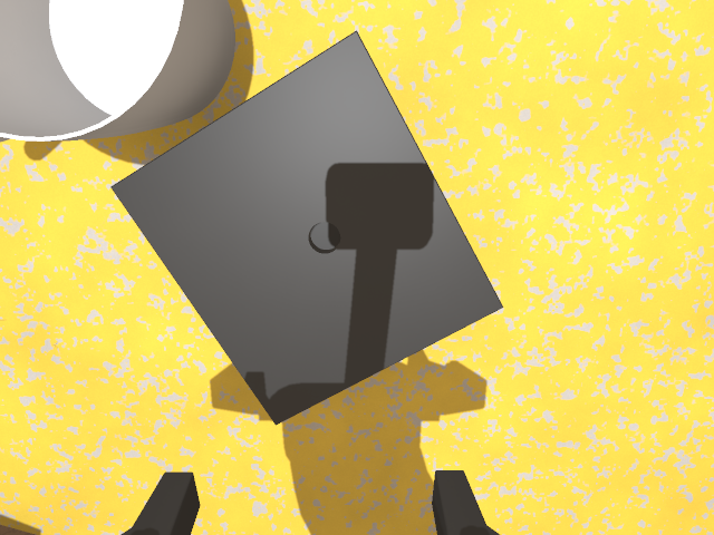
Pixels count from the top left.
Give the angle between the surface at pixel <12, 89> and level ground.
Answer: 84°
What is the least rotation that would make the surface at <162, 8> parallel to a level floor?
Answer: 0°
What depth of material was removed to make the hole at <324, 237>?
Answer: 0.008 m
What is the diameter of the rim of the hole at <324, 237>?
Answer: 0.013 m
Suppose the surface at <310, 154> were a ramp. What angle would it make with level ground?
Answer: 0°
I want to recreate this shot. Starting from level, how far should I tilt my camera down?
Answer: 76°
